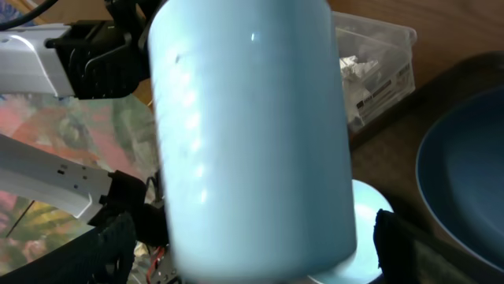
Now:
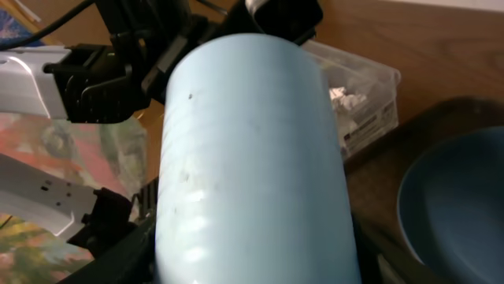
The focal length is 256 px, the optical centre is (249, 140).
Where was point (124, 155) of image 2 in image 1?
[138, 142]
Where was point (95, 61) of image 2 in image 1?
[95, 37]
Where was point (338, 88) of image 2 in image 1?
[349, 57]
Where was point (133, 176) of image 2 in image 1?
[148, 163]
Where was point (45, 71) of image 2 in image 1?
[47, 46]
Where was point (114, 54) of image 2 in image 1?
[114, 25]
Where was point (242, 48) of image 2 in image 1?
out of view
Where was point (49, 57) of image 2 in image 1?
[49, 33]
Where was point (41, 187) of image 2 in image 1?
[57, 171]
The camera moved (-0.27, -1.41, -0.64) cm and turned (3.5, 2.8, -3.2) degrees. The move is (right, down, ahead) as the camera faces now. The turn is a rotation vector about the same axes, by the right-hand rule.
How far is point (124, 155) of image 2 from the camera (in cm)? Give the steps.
Same point in image 1: (138, 142)
Lens distortion: small
Without the rotation = (138, 142) rotated by (-3.5, -2.8, 3.2) degrees = (122, 151)
Parallax in y = 151 - 155 = -4 px, too small to triangulate
Depth ≈ 97.7 cm
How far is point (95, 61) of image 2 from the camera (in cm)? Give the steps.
Same point in image 1: (95, 37)
Lens distortion: small
Without the rotation = (95, 37) rotated by (-3.5, -2.8, 3.2) degrees = (87, 43)
Parallax in y = 43 - 61 = -18 px
Pixels from centre = 43 - 140 = -97 px
Depth = (focal length * move down - pixels from centre * move ahead) / parallax = (256 * (-1.41) - (-97) * (-0.64)) / (-18) = (-360.96 - 62.08) / (-18) = -423.04 / (-18) = 23.5 cm
